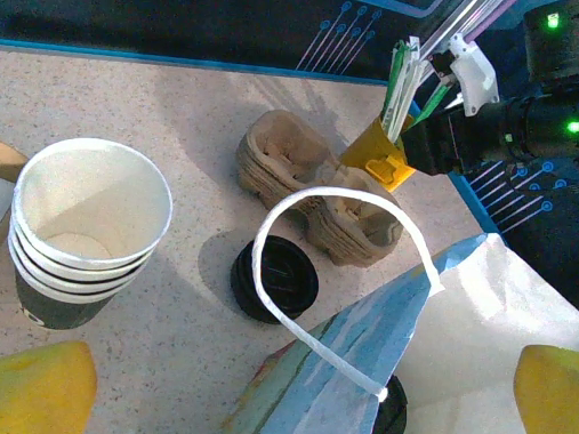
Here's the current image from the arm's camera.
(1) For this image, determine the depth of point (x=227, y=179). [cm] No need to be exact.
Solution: 54cm
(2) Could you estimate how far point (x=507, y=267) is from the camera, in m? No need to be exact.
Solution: 0.27m
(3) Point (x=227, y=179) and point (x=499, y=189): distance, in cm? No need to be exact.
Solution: 54cm
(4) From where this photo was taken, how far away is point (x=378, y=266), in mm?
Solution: 596mm
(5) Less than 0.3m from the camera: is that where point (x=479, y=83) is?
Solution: no
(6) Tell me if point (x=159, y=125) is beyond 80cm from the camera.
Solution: no
